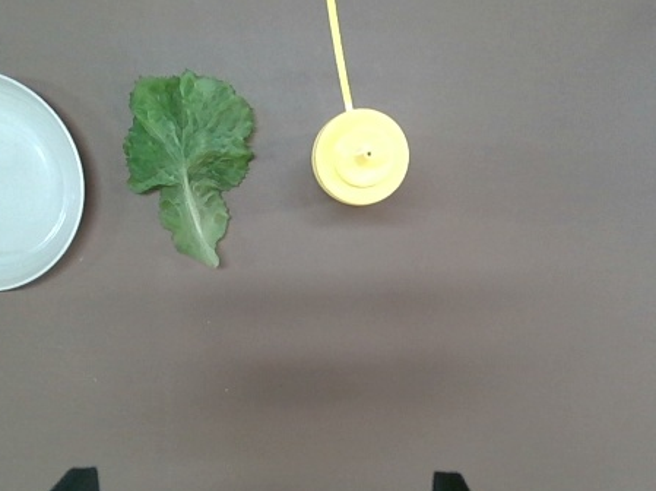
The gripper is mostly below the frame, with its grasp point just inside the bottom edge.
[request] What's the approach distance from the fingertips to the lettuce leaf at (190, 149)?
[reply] 14.2 in
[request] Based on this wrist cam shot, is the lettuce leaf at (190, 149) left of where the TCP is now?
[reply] yes
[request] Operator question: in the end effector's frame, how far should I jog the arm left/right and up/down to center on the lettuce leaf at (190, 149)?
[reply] left by 3.6 in / up by 5.3 in
